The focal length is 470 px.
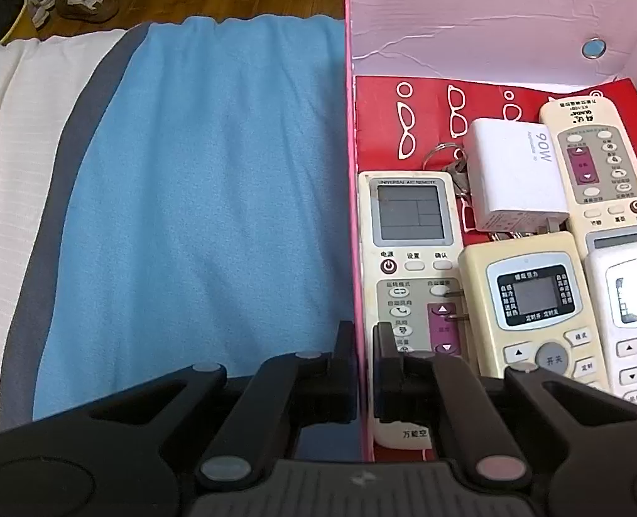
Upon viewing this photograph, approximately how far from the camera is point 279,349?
0.234m

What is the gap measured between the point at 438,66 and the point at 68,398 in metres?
0.297

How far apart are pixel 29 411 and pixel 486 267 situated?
25.1 cm

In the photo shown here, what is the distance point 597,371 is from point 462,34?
0.207 metres

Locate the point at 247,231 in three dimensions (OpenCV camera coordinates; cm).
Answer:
(-3.9, -1.5, 25.9)

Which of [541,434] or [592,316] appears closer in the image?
[541,434]

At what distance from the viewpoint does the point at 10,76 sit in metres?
0.330

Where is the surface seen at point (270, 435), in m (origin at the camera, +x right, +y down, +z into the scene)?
(-0.008, 0.029, 0.072)

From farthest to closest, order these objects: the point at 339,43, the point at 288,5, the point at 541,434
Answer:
the point at 288,5, the point at 339,43, the point at 541,434

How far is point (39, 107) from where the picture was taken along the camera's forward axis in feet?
1.012

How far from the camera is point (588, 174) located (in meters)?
0.223

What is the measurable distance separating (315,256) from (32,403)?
185mm

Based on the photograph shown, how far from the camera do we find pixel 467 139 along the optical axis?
24.2 centimetres

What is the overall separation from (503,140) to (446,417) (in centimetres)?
19.3

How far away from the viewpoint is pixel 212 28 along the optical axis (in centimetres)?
33.8

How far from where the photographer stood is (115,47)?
33.6 centimetres

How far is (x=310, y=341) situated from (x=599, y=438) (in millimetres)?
182

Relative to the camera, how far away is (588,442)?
0.060m

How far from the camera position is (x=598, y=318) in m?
0.176

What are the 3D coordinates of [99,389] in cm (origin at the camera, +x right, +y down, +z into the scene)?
(-11.8, 7.2, 22.6)

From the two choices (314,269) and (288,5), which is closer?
(314,269)

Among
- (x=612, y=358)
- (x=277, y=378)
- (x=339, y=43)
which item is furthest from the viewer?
(x=339, y=43)

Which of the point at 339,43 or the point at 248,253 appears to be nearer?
the point at 248,253
